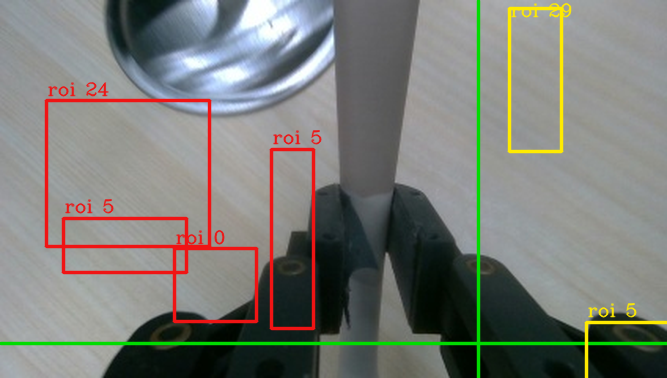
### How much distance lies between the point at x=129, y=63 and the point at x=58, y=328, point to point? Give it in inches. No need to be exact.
6

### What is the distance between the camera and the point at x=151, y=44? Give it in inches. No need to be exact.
8

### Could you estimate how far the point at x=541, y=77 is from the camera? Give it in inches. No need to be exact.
7

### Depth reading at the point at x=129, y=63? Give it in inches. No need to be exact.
8

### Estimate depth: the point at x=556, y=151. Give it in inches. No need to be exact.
7

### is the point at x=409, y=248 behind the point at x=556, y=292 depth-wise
no

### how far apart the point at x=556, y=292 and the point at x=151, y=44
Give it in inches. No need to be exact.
10

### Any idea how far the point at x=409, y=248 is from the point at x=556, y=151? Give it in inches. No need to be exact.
6

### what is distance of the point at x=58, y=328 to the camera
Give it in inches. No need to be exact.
7

